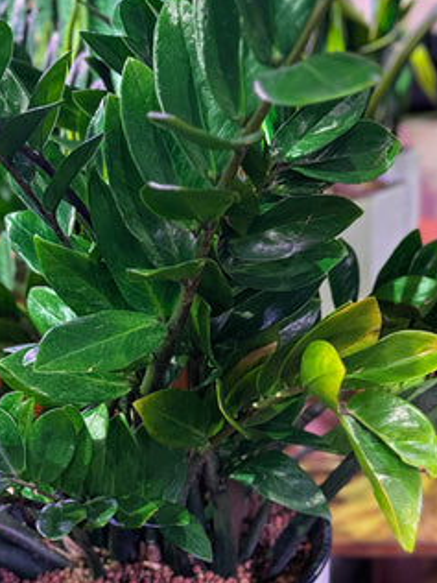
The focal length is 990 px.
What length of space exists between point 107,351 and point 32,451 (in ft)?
0.21

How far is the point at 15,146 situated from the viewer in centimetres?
37

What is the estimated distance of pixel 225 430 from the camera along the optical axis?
1.45 feet

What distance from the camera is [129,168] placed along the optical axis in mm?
365

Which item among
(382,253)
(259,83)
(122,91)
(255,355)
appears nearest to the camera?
(259,83)

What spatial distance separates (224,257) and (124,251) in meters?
0.04

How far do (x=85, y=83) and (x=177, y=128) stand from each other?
28cm

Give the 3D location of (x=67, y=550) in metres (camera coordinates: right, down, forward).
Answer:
(-0.08, 0.13, 0.50)

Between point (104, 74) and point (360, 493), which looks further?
point (360, 493)

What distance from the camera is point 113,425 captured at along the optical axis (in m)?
0.42

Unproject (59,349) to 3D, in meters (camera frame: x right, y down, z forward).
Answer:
(-0.06, 0.02, 0.35)

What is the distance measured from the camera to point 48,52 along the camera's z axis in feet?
2.03

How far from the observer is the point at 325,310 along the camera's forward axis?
2.19 ft

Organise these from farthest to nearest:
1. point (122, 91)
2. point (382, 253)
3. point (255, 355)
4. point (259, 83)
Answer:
point (382, 253), point (255, 355), point (122, 91), point (259, 83)

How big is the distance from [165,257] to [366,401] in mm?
93

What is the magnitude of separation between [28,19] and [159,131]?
0.37 m

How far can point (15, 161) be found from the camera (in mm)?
392

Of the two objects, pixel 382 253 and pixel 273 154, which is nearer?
pixel 273 154

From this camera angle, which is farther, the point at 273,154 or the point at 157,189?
the point at 273,154

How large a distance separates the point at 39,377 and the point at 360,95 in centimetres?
16

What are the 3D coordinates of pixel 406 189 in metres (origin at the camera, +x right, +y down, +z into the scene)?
(0.16, -0.09, 0.86)

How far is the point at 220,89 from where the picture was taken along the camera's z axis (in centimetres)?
30

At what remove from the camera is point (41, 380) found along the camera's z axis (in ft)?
1.24
